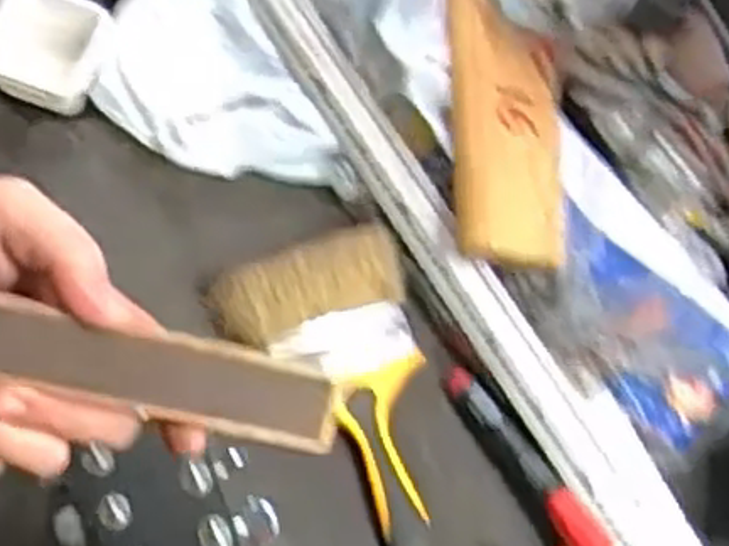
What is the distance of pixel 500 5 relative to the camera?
0.672 m

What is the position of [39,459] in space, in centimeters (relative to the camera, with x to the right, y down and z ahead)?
(-12.7, 7.3, 41.5)

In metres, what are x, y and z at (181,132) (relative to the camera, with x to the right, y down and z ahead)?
(-0.120, -0.093, 0.695)

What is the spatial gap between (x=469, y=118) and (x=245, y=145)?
15.1cm

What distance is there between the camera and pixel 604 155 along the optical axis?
2.387 ft

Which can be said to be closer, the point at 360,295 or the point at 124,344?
the point at 124,344

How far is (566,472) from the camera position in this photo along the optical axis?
0.665 meters

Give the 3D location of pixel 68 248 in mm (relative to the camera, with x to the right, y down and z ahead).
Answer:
(-112, -9, 398)

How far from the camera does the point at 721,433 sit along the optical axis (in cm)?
68.4

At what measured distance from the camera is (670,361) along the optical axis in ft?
2.210

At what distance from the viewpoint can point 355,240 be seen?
0.694m

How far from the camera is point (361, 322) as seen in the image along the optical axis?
679mm

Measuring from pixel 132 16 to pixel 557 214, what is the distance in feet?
1.030

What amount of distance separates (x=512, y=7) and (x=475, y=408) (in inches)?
9.89

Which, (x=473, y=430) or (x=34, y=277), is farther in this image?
(x=473, y=430)

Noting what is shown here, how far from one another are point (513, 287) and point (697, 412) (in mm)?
135

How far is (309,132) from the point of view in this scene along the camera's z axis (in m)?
0.710

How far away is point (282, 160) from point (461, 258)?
0.452 ft

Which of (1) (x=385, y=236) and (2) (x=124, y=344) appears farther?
(1) (x=385, y=236)

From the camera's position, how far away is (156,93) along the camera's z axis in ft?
2.301

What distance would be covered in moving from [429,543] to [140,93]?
34.2 cm
